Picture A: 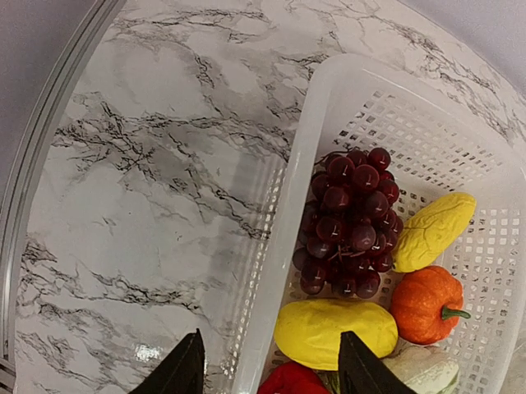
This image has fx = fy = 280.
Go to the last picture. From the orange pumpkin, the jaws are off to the left as seen in the photo.
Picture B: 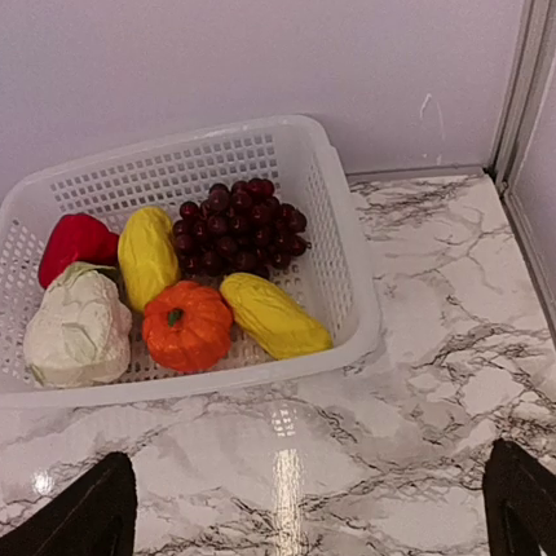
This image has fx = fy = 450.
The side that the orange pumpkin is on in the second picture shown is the left.
